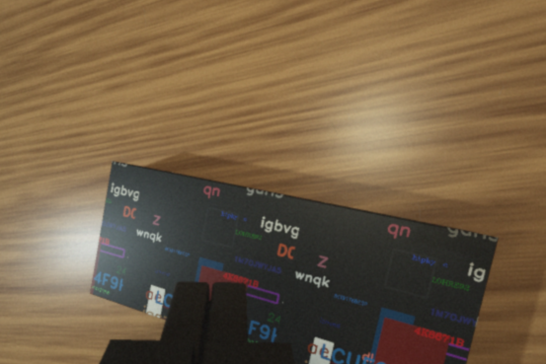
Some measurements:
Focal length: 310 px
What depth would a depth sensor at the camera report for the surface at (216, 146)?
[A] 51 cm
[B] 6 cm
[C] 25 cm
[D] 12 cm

[C] 25 cm

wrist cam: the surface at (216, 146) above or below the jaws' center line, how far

2 cm up

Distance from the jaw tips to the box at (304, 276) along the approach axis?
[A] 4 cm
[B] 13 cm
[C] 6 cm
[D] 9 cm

[C] 6 cm

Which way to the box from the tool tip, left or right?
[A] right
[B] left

[A] right

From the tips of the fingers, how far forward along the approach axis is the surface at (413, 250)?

6 cm

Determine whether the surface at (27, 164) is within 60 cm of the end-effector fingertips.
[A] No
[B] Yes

[B] Yes

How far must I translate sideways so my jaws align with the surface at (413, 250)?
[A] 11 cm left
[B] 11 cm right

[B] 11 cm right

